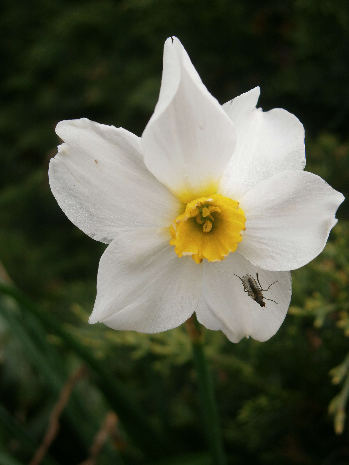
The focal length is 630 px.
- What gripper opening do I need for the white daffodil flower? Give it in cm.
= 5.7
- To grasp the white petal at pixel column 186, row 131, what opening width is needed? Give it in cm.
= 1.8
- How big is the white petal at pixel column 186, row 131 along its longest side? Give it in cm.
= 3.2
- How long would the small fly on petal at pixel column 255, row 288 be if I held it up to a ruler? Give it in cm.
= 1.0
